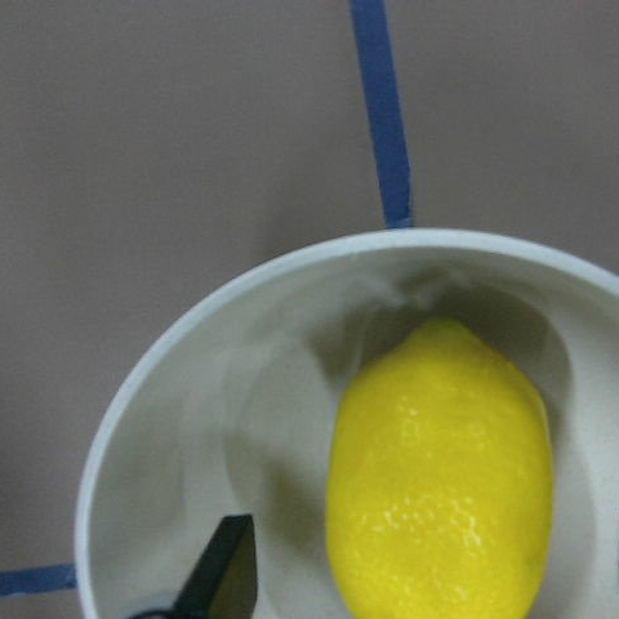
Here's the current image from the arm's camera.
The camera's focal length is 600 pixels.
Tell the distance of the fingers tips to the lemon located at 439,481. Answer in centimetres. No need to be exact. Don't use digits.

three centimetres

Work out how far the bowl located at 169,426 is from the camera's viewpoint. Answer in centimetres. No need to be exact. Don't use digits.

fourteen centimetres

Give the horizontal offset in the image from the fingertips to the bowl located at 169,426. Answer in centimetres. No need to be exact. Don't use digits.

left: six centimetres

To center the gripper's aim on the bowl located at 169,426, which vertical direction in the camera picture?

up

